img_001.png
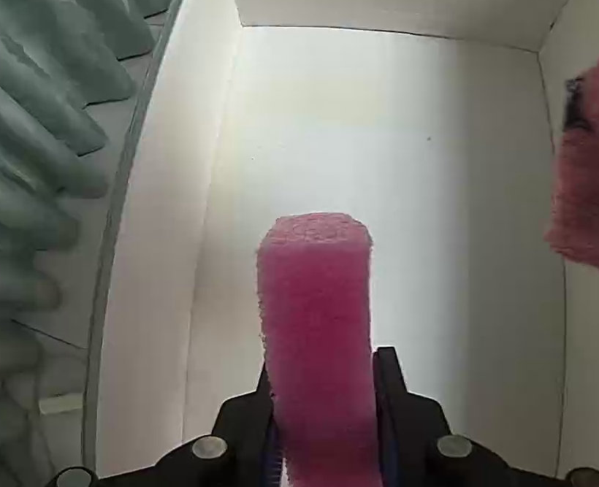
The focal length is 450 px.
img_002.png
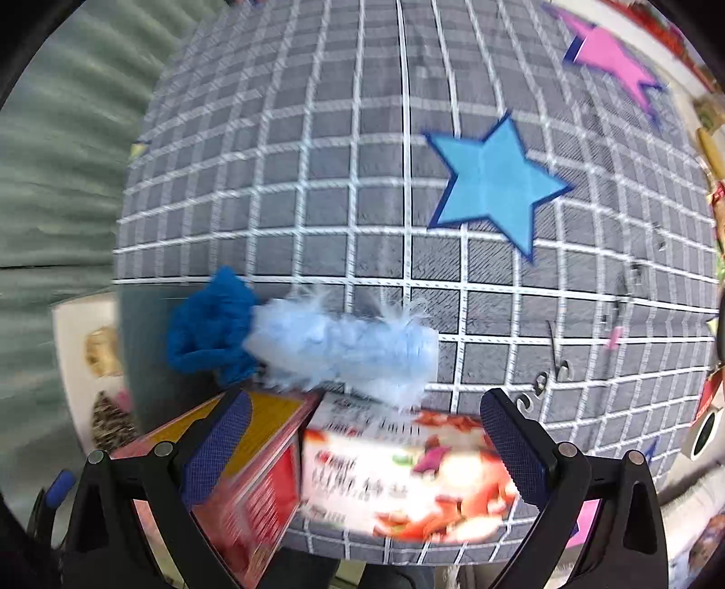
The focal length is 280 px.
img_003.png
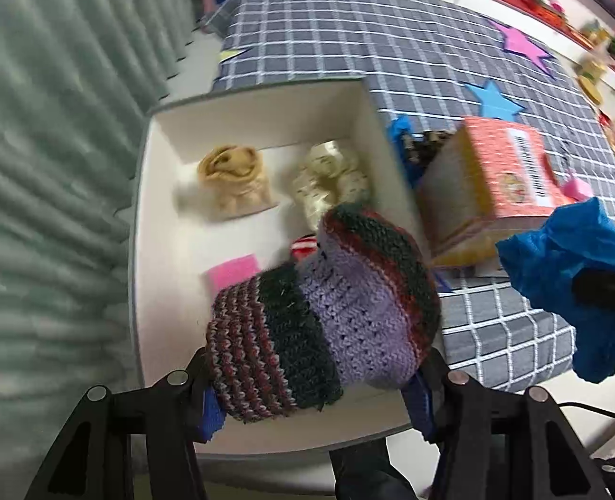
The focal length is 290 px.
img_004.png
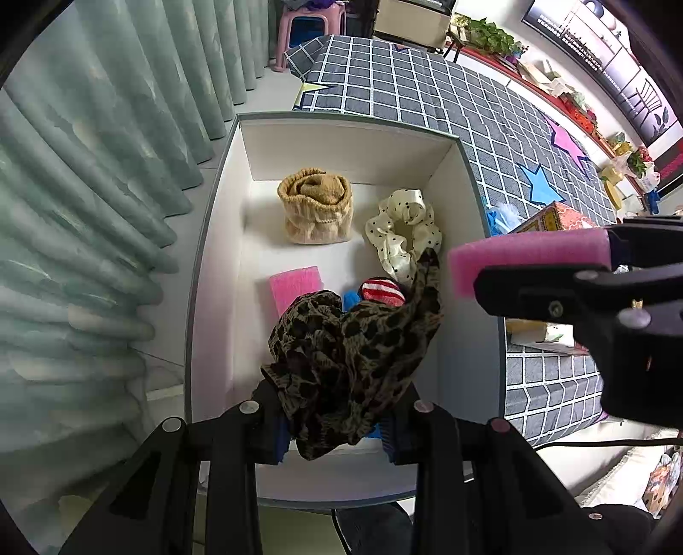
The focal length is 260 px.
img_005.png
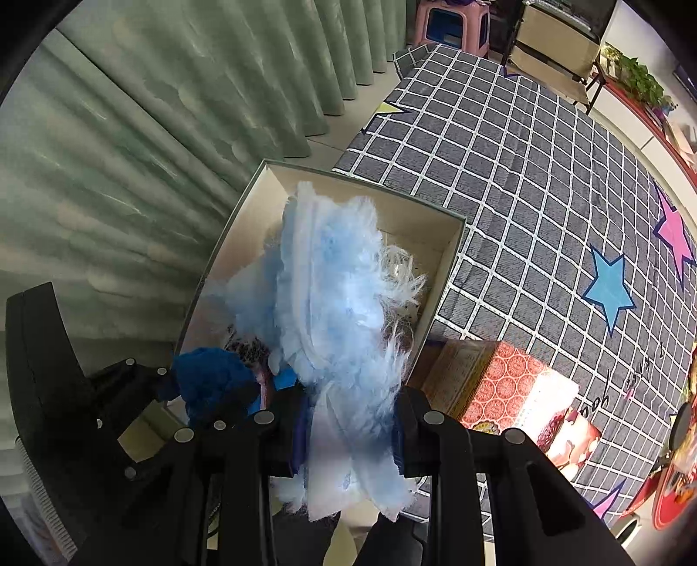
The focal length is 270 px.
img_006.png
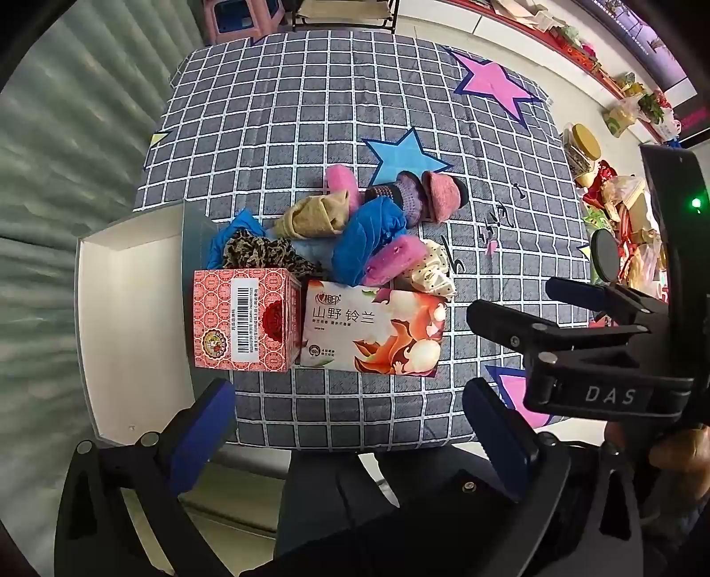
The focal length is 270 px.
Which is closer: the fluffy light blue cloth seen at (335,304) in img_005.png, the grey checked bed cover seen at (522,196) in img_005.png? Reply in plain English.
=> The fluffy light blue cloth is in front.
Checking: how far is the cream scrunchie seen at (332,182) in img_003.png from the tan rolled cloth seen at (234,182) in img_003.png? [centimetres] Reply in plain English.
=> Close to 9.2 cm.
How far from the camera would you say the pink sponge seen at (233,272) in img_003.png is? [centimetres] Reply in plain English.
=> Around 25.6 cm.
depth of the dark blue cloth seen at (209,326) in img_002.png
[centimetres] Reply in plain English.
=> About 20.3 cm from the camera.
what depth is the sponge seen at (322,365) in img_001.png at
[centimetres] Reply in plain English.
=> That's 8.3 cm.
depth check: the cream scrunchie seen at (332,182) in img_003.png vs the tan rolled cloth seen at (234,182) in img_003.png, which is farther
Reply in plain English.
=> The cream scrunchie.
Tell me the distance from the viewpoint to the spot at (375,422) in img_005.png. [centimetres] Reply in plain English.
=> Depth: 8.4 cm.
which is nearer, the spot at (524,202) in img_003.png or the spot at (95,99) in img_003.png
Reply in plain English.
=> The spot at (524,202) in img_003.png.
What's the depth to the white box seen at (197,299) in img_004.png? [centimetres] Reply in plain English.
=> I'd say 13.9 cm.
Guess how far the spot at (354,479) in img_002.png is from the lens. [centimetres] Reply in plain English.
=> 16.6 cm from the camera.
